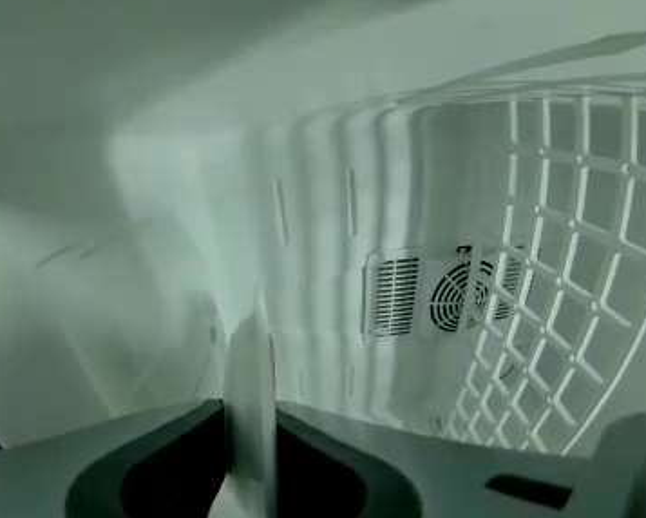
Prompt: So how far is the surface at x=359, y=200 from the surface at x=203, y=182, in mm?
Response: 128 mm

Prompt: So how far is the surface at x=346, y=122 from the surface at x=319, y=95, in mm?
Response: 29 mm

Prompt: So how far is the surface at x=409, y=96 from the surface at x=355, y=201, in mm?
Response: 92 mm

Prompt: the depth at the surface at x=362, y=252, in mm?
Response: 252 mm

